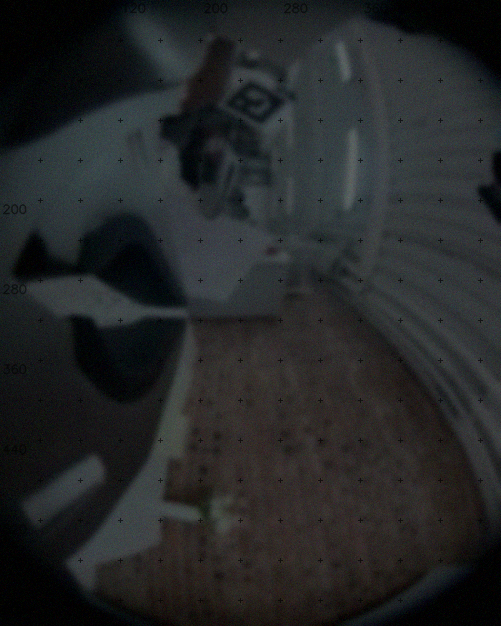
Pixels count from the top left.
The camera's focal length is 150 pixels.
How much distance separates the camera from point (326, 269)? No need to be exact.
2.4 m
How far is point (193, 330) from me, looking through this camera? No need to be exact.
1.3 m
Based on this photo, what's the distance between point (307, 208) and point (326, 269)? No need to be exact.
2.1 m
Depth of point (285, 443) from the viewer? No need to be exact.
0.6 m
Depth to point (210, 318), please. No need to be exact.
1.5 m
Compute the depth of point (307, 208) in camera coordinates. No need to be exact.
3.2 m
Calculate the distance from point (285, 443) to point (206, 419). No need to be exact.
0.4 m
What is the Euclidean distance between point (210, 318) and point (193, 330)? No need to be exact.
0.2 m
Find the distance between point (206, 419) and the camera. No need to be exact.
0.7 m
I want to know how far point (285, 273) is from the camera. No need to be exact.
1.2 m
